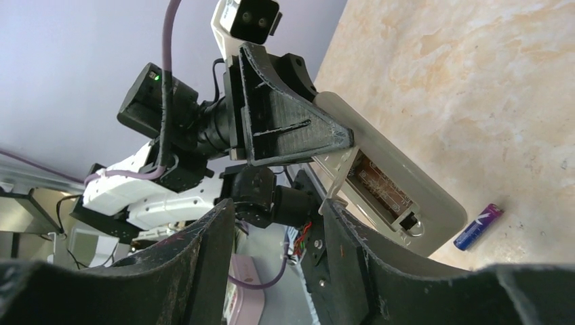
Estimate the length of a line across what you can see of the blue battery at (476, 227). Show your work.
Real size ≈ 4.3 cm
Opposite edges: (457, 247), (497, 207)
Apparent size = √((497 − 457)² + (247 − 207)²) = 57 px
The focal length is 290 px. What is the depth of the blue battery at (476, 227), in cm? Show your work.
Distance = focal length × real size ÷ apparent size = 290 × 4.3 ÷ 57 = 21.9 cm
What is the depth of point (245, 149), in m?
0.237
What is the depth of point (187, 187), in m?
0.373
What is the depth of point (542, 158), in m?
0.199
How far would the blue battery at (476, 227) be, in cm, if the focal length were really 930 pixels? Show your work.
Distance = focal length × real size ÷ apparent size = 930 × 4.3 ÷ 57 = 70.2 cm
